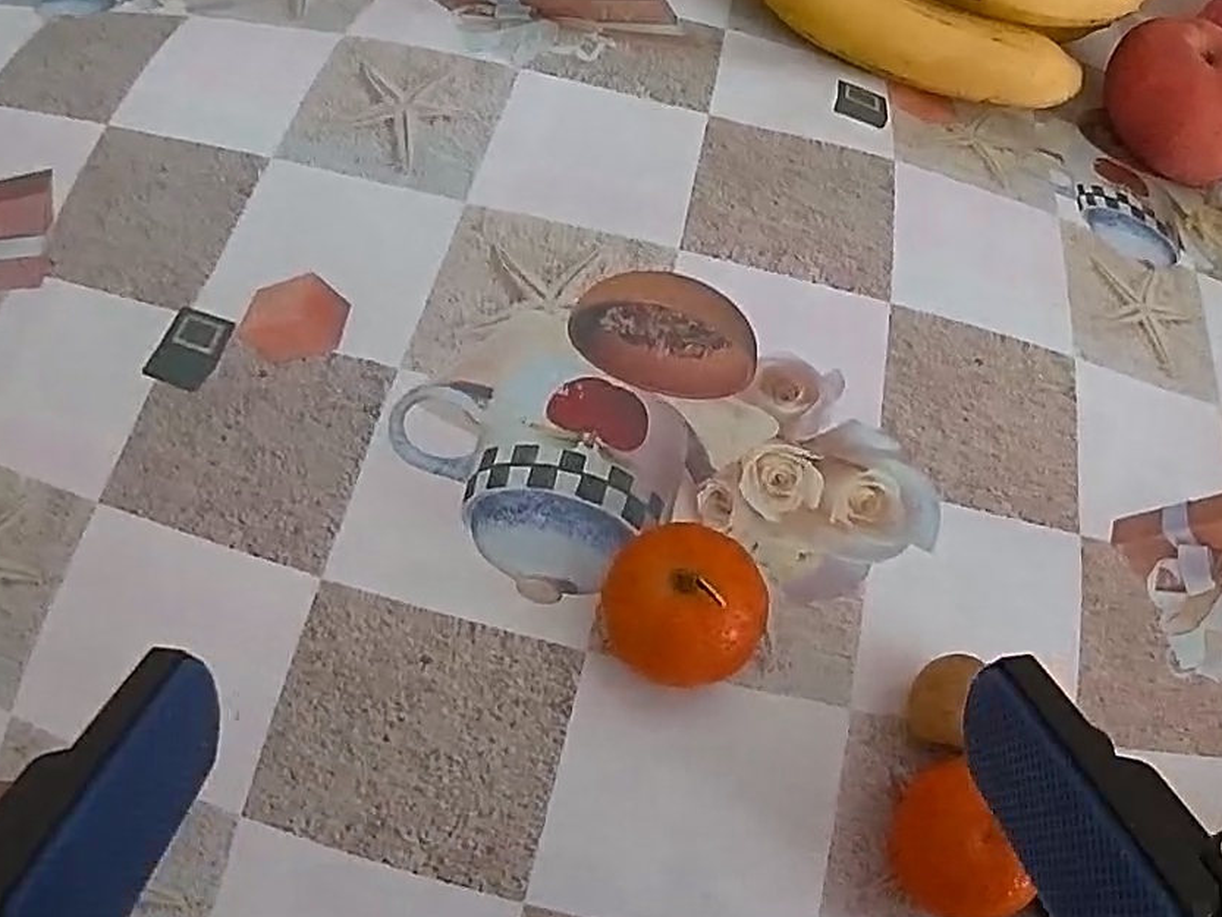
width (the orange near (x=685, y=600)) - 1.5 inches
